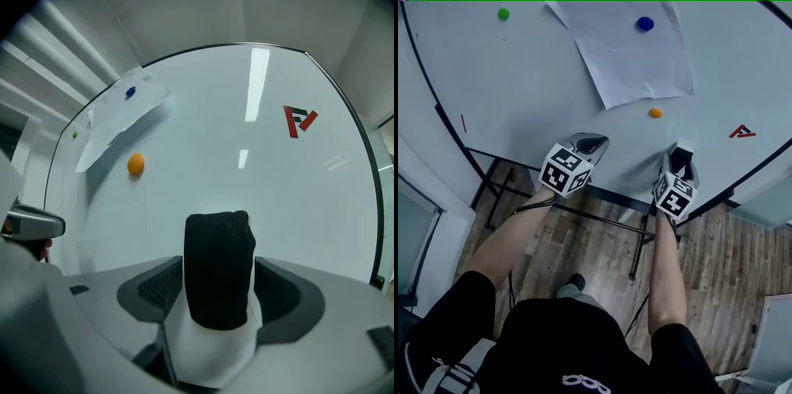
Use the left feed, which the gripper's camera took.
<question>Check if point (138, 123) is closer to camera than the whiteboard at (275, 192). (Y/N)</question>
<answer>N</answer>
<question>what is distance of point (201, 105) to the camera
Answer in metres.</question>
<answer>approximately 0.147 m</answer>
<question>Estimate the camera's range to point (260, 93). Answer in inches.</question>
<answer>approximately 4.8 in</answer>
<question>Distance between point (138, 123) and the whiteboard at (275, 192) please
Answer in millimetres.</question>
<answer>approximately 214 mm</answer>
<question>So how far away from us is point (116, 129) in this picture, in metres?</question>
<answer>approximately 0.184 m</answer>
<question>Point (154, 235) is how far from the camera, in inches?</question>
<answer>approximately 5.4 in</answer>
